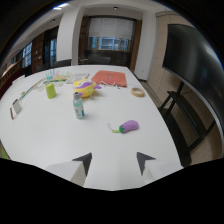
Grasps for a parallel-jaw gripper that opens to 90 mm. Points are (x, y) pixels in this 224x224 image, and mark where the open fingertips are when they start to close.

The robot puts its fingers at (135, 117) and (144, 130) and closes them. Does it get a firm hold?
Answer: No

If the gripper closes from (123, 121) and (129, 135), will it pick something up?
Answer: Yes

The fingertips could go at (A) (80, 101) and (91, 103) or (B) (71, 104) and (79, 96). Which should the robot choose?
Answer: B

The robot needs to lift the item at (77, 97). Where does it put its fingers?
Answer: [[68, 103], [86, 97]]

